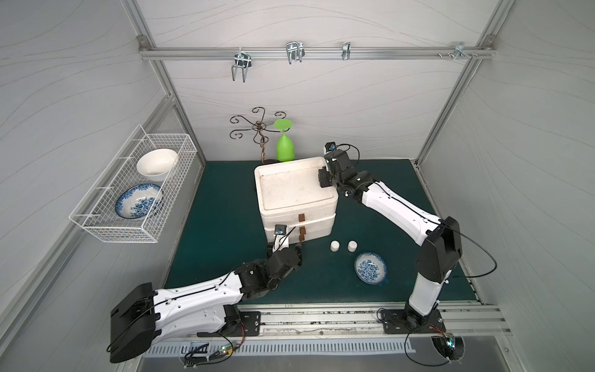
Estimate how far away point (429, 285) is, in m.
0.552
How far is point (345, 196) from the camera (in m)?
0.631
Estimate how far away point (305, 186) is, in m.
0.824
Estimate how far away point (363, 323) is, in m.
0.764
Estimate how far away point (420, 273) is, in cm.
52.6
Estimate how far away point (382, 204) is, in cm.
55.5
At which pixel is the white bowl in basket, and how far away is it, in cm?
(154, 166), 74.2 cm
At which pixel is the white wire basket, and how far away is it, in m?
(134, 199), 0.654 m
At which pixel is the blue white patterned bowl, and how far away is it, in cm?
(371, 269), 86.1 cm
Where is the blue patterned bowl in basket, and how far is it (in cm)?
(134, 202), 65.5 cm
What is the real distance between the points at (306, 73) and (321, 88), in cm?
8.5
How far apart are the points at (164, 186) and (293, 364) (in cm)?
64.6
